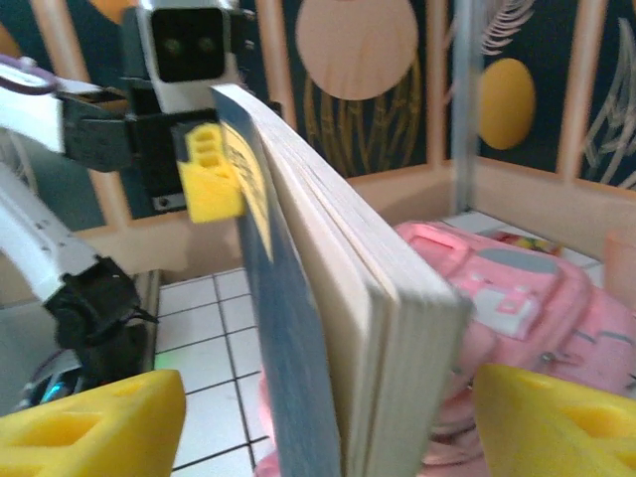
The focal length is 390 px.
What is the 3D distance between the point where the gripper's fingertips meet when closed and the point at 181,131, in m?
0.178

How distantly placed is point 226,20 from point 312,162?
170mm

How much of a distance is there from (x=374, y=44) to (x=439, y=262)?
1.593 feet

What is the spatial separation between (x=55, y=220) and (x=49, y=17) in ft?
1.230

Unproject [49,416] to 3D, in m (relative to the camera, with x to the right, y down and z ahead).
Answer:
(-0.049, 0.032, 0.070)

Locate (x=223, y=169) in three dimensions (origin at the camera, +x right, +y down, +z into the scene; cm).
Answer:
(-4.7, -3.7, 19.6)

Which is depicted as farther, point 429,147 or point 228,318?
point 429,147

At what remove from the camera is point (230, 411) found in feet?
1.417

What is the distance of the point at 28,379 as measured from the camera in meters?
0.524

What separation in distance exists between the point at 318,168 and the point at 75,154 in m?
0.322

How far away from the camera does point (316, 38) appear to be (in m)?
0.748

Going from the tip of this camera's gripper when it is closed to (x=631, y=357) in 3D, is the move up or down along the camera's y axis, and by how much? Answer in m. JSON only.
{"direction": "down", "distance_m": 0.081}

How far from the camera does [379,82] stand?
2.683ft

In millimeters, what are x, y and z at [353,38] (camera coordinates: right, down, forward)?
(70, -403, 770)

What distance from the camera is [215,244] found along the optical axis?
0.817 metres

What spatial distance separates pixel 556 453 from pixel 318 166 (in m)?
0.069

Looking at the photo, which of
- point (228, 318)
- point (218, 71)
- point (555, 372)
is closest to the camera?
point (218, 71)

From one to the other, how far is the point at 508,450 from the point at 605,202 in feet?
2.389

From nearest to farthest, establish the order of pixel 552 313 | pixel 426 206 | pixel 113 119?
pixel 113 119
pixel 552 313
pixel 426 206

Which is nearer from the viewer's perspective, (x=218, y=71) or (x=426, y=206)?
(x=218, y=71)

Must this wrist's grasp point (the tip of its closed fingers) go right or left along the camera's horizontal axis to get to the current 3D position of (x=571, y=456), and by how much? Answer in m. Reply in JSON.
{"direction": "right", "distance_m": 0.035}

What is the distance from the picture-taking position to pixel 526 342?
411 millimetres

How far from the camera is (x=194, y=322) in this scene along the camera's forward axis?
23.90 inches

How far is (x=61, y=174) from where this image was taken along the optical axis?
2.252 ft

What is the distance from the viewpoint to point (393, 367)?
0.053 meters

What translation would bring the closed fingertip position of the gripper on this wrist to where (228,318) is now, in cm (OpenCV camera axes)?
(-14.0, 8.2, 51.2)
